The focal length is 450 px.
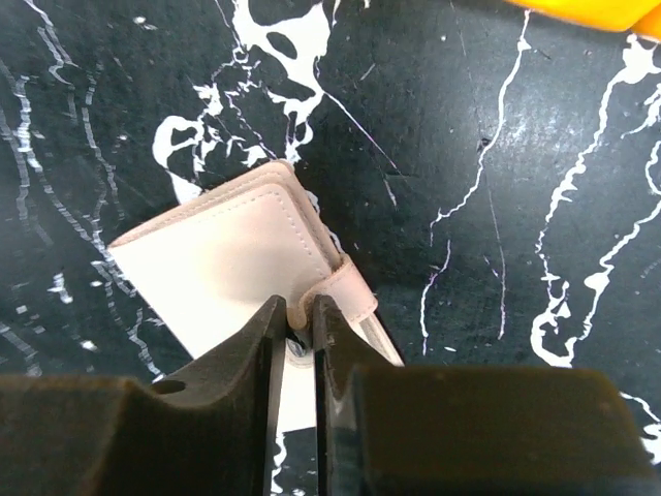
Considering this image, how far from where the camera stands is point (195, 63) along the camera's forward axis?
0.134 m

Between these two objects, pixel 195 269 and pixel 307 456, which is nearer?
pixel 195 269

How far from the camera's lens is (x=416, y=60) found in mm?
124

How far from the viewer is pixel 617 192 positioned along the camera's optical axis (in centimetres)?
13.4

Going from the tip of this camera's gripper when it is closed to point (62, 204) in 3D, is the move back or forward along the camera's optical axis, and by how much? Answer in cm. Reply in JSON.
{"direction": "forward", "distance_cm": 2.1}

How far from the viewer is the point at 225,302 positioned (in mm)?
166

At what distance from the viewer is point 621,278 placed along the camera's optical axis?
0.149 metres

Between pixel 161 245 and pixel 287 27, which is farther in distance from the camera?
pixel 161 245

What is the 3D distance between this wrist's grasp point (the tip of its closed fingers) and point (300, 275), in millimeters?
11

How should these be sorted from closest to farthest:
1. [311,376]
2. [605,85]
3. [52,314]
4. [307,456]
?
[605,85] → [311,376] → [52,314] → [307,456]

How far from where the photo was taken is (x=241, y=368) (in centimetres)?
8.3

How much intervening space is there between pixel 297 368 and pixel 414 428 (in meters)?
0.150

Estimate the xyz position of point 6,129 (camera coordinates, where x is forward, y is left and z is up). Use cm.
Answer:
(15.6, 11.6, 4.2)

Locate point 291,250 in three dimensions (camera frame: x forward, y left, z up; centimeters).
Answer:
(15.0, 1.3, -0.1)

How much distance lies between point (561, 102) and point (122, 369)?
21.7 centimetres

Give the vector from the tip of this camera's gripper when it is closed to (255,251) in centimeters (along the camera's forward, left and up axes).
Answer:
(0.4, 1.5, 1.8)

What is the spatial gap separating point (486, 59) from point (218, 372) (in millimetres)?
104

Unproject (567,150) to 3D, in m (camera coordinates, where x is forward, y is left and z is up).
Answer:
(0.130, -0.068, 0.028)

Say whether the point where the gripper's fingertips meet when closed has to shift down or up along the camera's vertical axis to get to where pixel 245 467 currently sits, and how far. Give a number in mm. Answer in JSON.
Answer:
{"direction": "down", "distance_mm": 20}

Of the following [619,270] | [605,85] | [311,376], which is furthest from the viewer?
[311,376]

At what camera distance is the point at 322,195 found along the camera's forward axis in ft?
0.494

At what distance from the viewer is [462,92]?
12.7 cm

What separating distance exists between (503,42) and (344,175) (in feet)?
0.190

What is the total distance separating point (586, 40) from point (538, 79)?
13mm

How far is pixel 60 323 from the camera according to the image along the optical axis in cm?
20.8

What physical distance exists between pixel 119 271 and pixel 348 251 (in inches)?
3.84

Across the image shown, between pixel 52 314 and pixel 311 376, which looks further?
pixel 52 314
